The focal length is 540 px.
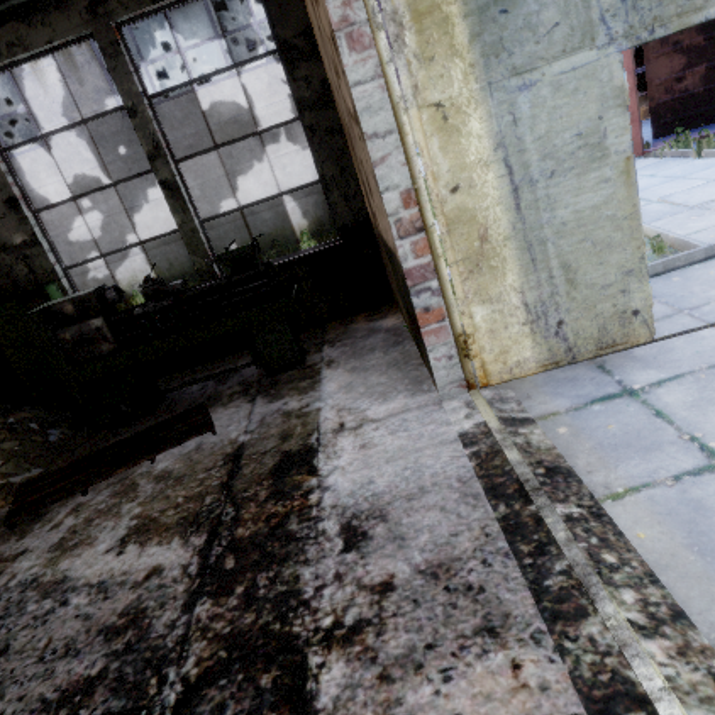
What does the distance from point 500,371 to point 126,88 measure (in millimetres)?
5517

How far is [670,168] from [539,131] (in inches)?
324

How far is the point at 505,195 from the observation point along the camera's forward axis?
3874 millimetres

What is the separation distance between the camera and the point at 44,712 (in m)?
2.76

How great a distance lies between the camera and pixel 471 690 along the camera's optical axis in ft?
7.13

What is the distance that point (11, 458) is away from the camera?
235 inches

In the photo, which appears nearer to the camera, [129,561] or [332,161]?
[129,561]

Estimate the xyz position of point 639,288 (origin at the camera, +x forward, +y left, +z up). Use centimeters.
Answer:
(409, -212, 51)

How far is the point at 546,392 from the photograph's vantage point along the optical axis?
430 centimetres

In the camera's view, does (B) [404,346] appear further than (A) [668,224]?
No

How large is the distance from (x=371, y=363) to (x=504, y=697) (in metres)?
3.89

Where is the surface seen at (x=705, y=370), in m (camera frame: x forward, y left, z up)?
(3.89, -2.50, -0.10)

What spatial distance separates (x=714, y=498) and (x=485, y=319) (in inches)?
76.5

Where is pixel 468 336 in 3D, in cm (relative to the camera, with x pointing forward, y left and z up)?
(427, -87, 16)

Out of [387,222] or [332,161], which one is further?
[332,161]

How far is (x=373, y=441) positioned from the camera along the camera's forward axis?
167 inches

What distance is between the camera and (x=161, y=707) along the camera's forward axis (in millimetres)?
2567

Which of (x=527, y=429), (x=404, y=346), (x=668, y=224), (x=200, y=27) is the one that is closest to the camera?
(x=527, y=429)

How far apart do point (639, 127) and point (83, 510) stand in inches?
489

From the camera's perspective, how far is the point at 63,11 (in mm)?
6187

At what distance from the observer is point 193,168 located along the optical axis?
1615 centimetres

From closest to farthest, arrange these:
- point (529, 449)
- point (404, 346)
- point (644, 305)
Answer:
1. point (529, 449)
2. point (644, 305)
3. point (404, 346)

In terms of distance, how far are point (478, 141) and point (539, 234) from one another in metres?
0.80
